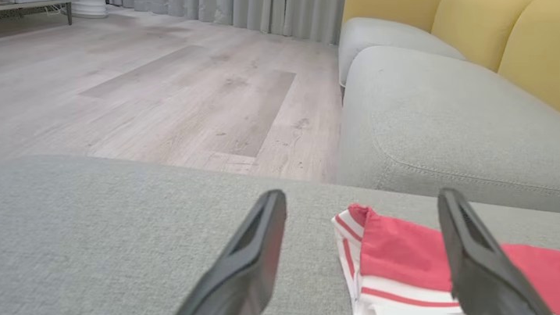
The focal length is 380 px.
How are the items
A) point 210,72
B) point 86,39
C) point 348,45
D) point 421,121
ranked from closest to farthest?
point 421,121 → point 348,45 → point 210,72 → point 86,39

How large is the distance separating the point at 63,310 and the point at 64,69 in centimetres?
185.4

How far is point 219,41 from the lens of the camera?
2822mm

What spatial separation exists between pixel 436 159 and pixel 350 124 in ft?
1.11

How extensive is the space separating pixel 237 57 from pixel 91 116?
1205 millimetres

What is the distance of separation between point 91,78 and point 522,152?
1698 mm

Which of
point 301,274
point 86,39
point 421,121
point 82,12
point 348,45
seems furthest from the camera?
point 82,12

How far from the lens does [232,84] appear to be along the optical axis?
1.94 meters

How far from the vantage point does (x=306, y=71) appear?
2.35 meters

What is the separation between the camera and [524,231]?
30.5cm

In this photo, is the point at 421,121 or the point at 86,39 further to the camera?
the point at 86,39

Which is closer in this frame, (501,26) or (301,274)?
(301,274)

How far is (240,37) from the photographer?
3.12 meters

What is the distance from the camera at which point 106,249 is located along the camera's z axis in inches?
10.33

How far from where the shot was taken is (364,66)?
1.17 metres

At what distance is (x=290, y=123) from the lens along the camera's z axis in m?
1.53

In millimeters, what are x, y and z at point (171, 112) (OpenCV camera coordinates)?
(-387, -162, 1506)

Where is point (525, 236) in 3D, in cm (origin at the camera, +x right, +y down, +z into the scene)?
(21.2, 6.9, 29.5)

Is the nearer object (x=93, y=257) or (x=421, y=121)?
(x=93, y=257)

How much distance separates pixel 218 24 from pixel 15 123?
8.200 feet

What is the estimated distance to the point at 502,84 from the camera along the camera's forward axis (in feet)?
3.32

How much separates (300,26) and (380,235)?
11.349ft

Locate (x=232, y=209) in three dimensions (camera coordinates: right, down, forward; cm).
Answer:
(-3.6, 4.1, 31.4)
